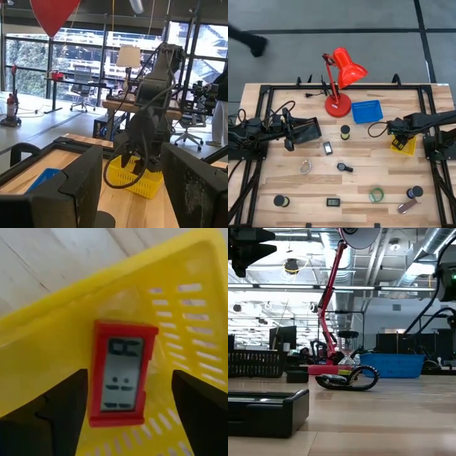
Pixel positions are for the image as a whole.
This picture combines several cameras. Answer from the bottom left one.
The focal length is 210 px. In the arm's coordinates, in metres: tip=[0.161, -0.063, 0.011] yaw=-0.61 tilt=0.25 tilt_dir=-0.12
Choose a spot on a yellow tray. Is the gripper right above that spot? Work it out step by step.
Yellow tray: pixel (196, 266)
Spot straight below the gripper: (124, 370)
Gap right in the image ≈ 0.017 m
Gap up in the image ≈ 0.054 m
Image right, in the arm's axes = (cos(yaw), sin(yaw)) = (cos(-0.61), sin(-0.61)) = (0.820, -0.573)
Image up, in the arm's axes = (-sin(yaw), cos(yaw)) = (0.573, 0.820)
Move = gap right * image right + gap up * image up = 0.017 * (0.820, -0.573) + 0.054 * (0.573, 0.820) = (0.045, 0.035) m
New position = tip + move = (0.161, -0.063) + (0.045, 0.035) = (0.206, -0.028) m
Distance to move = sqrt(0.045^2 + 0.035^2) = 0.057 m
Lined up (within 0.02 m)? 0.057 >= 0.02, so no
